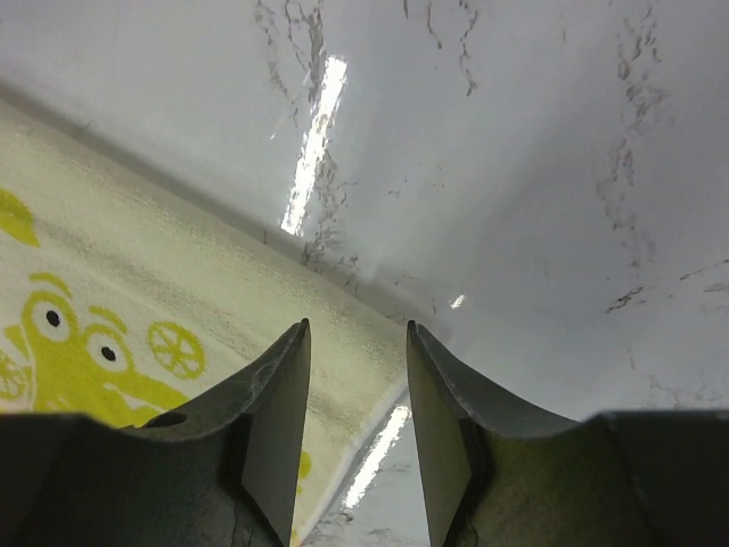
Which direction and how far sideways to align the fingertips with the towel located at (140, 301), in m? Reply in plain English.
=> The left/right gap between the gripper fingers and the towel located at (140, 301) measures 0.106 metres to the left.
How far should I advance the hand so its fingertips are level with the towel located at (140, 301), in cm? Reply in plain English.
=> Ignoring sideways offset, the towel located at (140, 301) is ahead of the fingertips along the approach axis by 5.0 centimetres.
